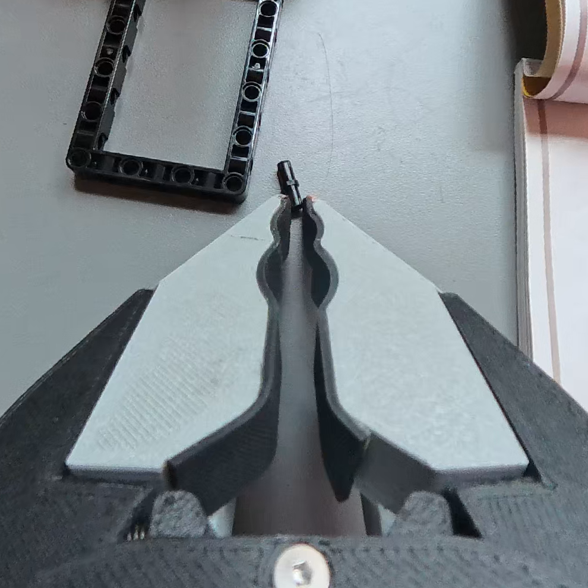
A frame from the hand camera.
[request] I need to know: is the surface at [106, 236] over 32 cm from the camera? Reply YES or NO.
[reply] NO.
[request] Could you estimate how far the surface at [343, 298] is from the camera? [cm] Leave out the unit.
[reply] 9.4
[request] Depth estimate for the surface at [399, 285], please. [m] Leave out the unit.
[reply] 0.098
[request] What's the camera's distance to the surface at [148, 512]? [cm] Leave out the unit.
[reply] 6.3
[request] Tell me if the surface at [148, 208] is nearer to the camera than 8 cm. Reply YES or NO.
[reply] NO.
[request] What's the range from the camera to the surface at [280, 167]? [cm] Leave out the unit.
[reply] 15.1
